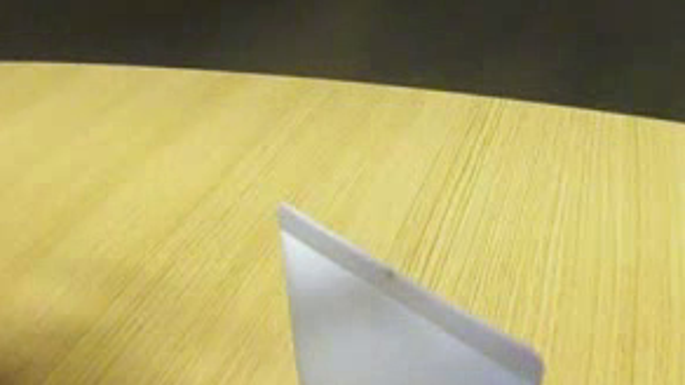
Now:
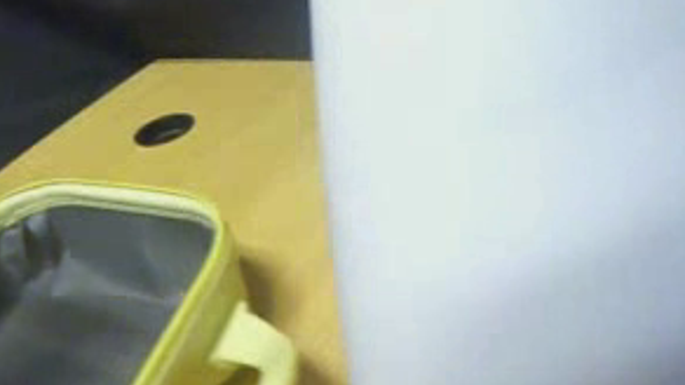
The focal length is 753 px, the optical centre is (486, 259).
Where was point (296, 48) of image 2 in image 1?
[15, 50]
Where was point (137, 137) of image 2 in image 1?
out of view
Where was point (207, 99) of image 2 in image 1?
out of view
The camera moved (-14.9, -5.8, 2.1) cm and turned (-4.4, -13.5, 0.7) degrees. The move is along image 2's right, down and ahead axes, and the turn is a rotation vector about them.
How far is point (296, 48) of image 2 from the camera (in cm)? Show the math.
In image 1: (15, 50)
Lens distortion: too large to triangulate
Depth by eye ≈ 69.5 cm
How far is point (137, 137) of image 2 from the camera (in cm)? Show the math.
In image 1: out of view, so can't triangulate
Depth by eye ≈ 63.8 cm
